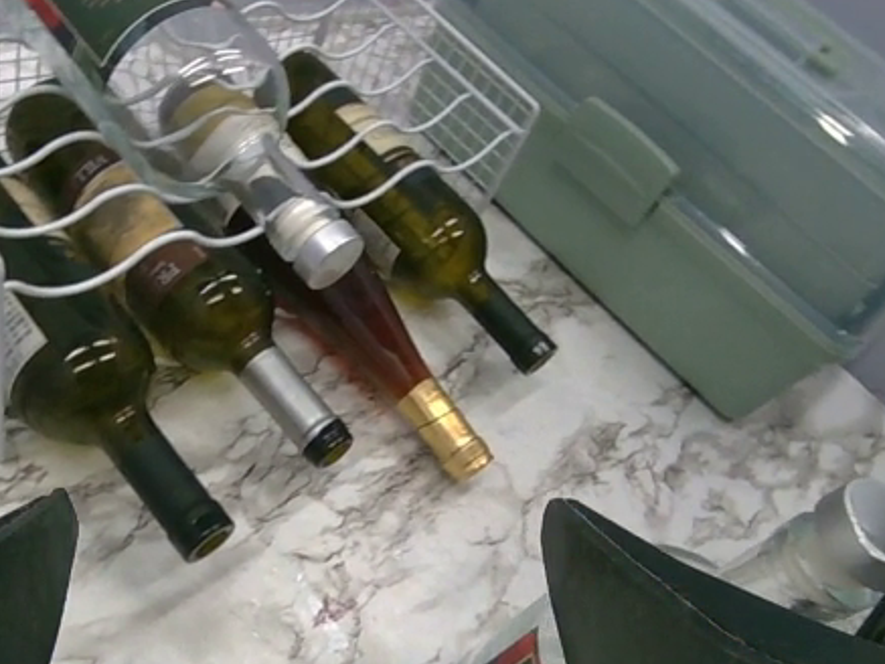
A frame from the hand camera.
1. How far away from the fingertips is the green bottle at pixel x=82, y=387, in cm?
25.7 centimetres
